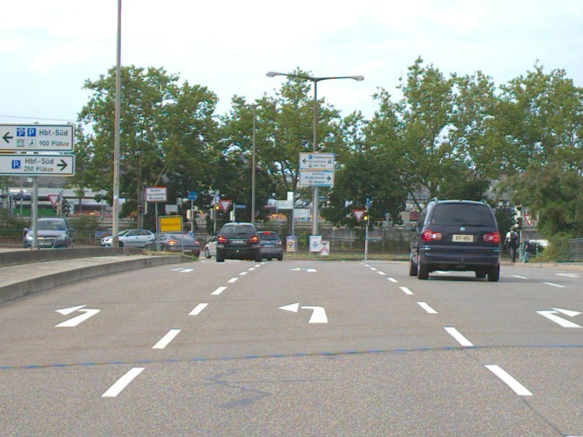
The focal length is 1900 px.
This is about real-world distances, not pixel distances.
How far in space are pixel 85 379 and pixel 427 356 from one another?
4.05m

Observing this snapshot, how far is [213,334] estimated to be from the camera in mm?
22149

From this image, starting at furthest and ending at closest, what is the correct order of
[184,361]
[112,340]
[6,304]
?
1. [6,304]
2. [112,340]
3. [184,361]

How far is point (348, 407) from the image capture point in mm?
14492

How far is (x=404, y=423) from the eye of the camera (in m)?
13.4

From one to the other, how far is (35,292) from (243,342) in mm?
11062

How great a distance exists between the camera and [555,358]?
62.8ft

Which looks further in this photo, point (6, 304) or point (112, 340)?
point (6, 304)

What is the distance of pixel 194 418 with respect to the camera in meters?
13.8

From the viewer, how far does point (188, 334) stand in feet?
72.7

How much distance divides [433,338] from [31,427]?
349 inches

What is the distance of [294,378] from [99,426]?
3797mm

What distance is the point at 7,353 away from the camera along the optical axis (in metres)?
19.7

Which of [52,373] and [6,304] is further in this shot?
[6,304]

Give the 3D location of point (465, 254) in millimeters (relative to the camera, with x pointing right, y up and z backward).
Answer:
(3589, -730, -39250)

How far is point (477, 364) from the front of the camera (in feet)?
60.4

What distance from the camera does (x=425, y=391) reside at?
15.7 meters

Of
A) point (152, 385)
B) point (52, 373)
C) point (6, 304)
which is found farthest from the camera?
point (6, 304)

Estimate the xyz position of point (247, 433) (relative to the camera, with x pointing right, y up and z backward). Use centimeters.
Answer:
(-30, -145, -1291)

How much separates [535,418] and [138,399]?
3.27 metres

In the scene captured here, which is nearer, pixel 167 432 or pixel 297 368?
pixel 167 432

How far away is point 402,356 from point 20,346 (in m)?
4.18

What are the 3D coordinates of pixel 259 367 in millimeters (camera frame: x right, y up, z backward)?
(-302, -1404, -17968)
